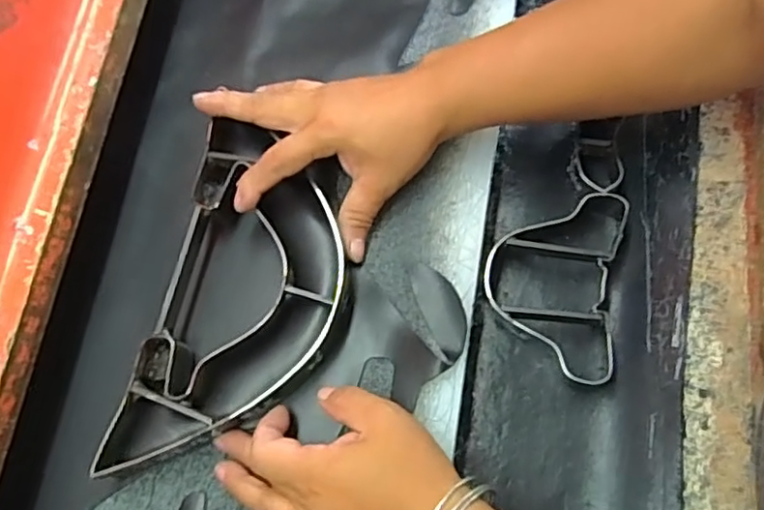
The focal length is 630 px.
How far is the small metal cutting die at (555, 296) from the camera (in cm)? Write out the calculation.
Edge pixels: (588, 180), (587, 389)
Real size ~ 14.3 cm
Size in the image = sqrt((588 - 587)**2 + (389 - 180)**2) = 209 px
Distance from the camera = focal length * real size / size in the image = 630 * 14.3 / 209 = 43.1 cm
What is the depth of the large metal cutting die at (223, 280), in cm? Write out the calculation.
Edge pixels: (231, 121), (106, 478)
Real size ~ 24.8 cm
Size in the image = sqrt((231 - 106)**2 + (478 - 121)**2) = 378 px
Distance from the camera = focal length * real size / size in the image = 630 * 24.8 / 378 = 41.3 cm
